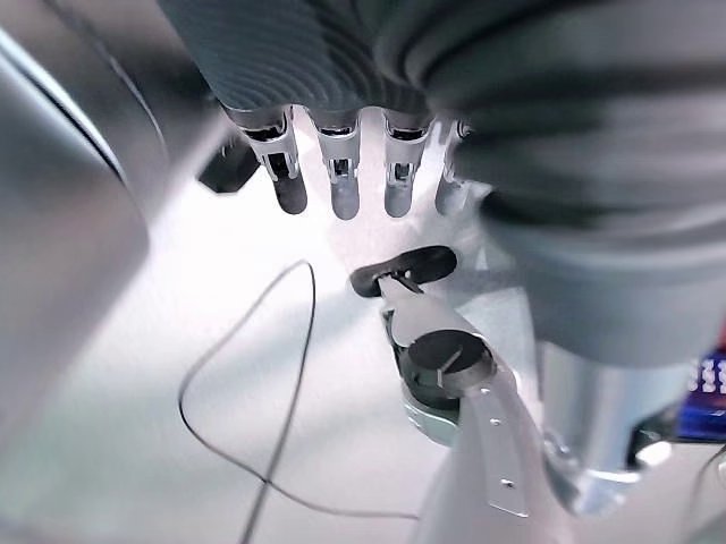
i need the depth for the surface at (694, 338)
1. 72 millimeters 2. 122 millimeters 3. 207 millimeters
1
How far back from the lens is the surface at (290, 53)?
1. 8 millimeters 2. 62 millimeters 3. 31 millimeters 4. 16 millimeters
2
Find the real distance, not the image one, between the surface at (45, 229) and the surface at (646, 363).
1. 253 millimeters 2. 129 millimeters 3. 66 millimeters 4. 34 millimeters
2
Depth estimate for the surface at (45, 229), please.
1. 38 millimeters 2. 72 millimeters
2
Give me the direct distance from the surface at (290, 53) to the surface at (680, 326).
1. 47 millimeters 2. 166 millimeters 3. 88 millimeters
3
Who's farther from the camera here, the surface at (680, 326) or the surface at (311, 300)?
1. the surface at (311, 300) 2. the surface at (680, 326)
1
